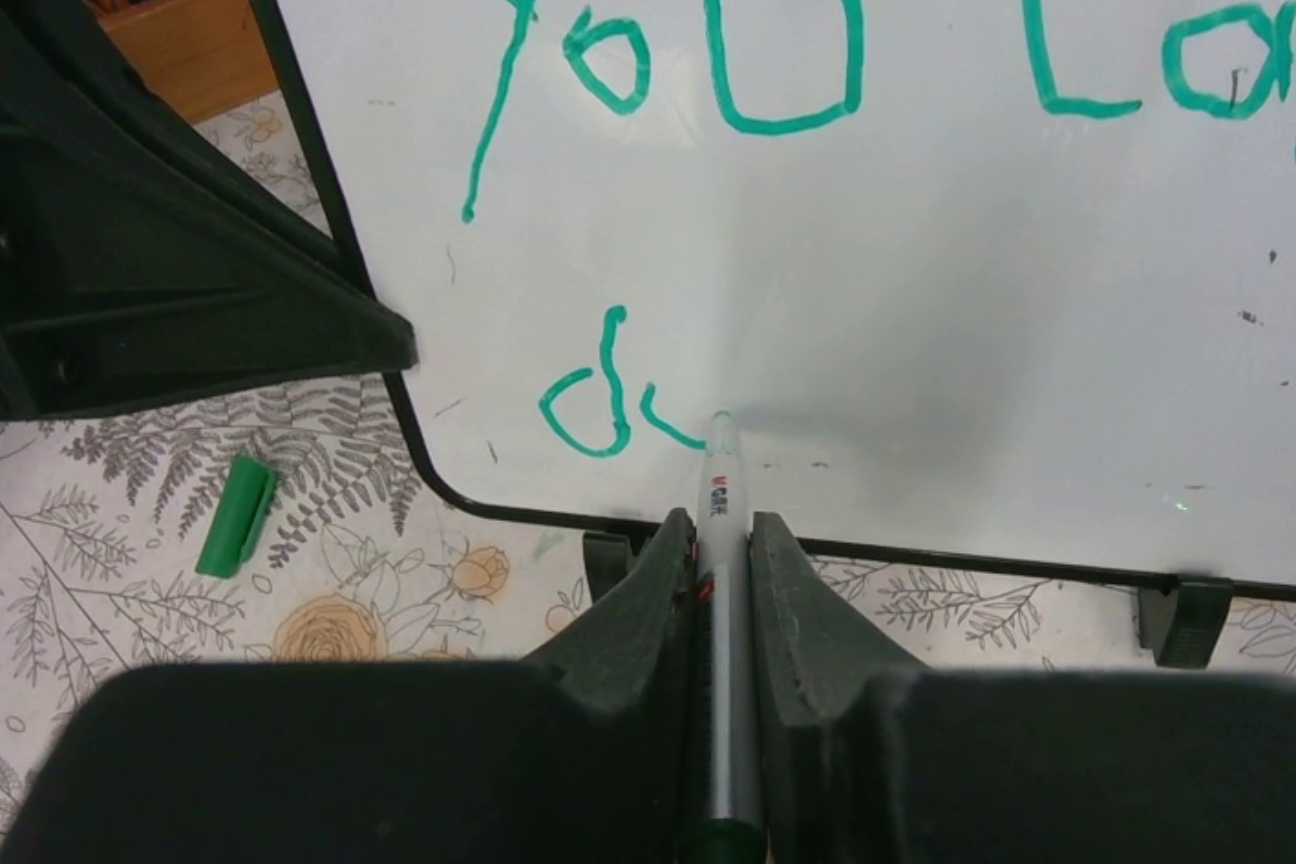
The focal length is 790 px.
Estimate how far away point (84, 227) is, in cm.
16.4
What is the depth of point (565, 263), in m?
0.187
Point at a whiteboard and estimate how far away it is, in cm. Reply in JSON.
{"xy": [1051, 242], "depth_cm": 16.3}
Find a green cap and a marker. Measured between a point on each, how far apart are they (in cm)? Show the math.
Green cap: at (254, 479), depth: about 26.8 cm
Marker: at (722, 543), depth: about 13.8 cm
Gap in the image plane: about 16.2 cm
Depth gap = 26.8 - 13.8 = 13.0 cm
Distance = sqrt(gap in the image plane^2 + depth gap^2) = sqrt(16.2^2 + 13.0^2) = 20.8 cm
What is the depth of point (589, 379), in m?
0.206
